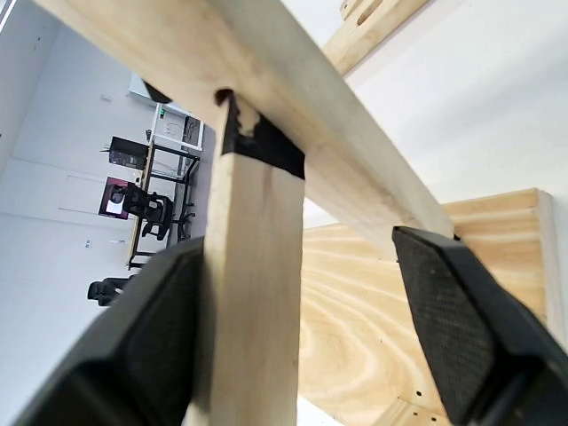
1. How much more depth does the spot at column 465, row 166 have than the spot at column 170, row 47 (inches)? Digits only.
3.5
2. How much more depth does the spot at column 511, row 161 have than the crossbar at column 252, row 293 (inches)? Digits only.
2.8
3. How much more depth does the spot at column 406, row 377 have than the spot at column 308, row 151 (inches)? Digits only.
2.7
